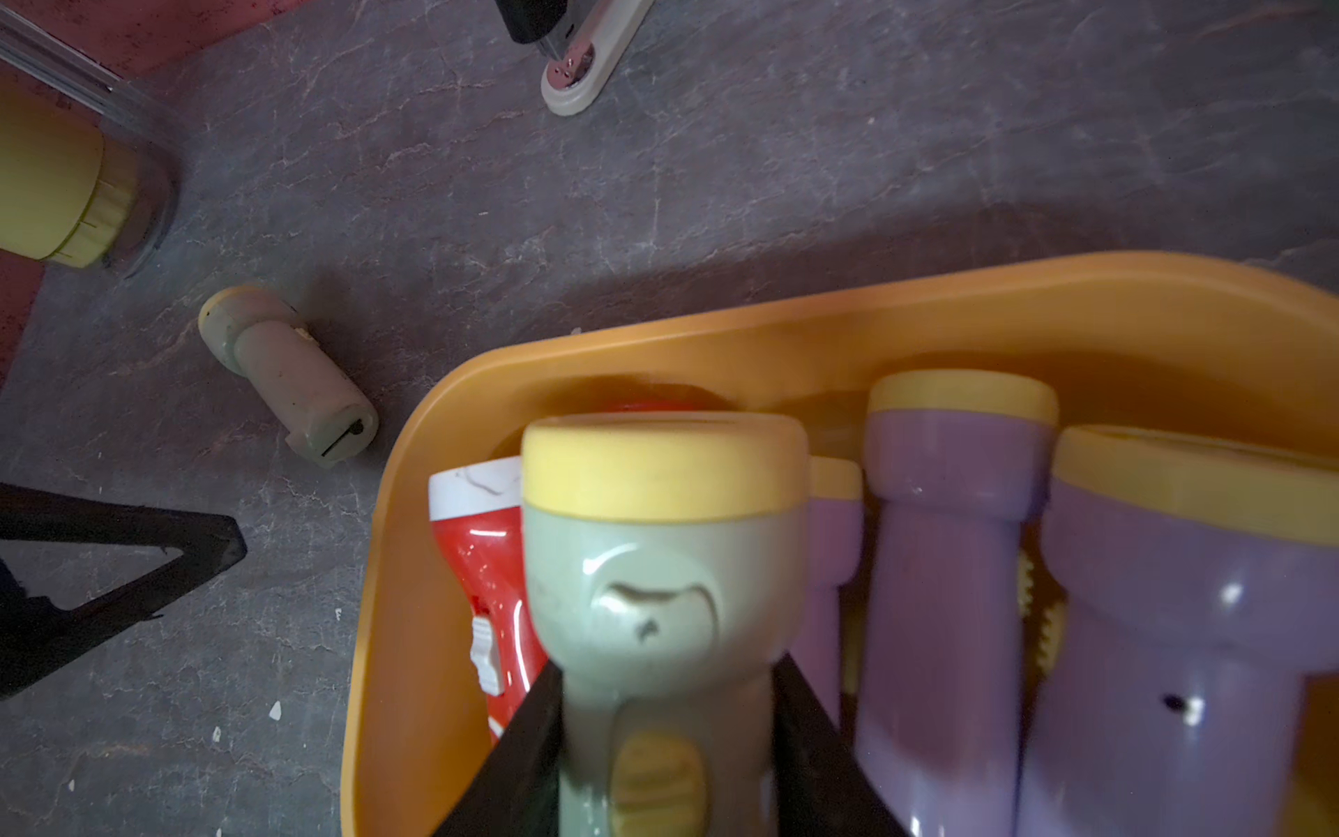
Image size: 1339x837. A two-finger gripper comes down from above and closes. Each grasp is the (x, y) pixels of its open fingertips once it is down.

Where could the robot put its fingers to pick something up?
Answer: [[282, 439], [358, 314]]

